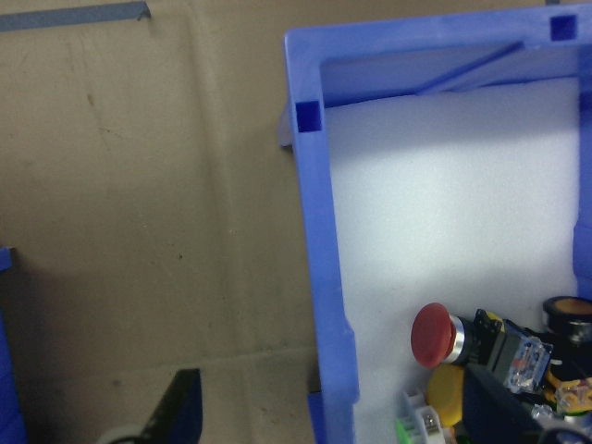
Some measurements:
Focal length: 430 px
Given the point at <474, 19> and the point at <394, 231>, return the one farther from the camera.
The point at <394, 231>.
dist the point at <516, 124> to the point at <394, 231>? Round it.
10 centimeters.
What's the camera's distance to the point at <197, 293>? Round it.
29 centimeters.
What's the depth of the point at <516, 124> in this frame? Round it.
26 centimeters.
